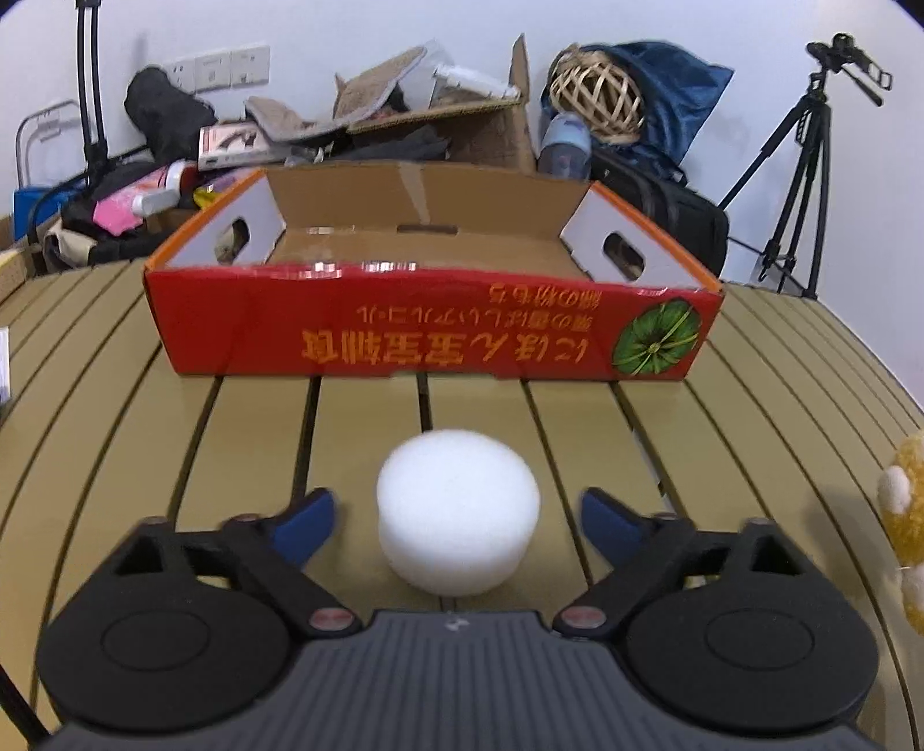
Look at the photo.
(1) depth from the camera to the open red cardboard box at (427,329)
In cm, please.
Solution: Looks like 22 cm.
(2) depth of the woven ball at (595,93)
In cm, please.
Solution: Looks like 65 cm.
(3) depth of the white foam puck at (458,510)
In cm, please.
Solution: Looks like 14 cm.
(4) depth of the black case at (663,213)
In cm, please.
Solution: Looks like 40 cm.
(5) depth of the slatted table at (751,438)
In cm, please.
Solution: Looks like 24 cm.
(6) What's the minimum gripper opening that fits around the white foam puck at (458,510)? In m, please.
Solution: Probably around 0.06 m.
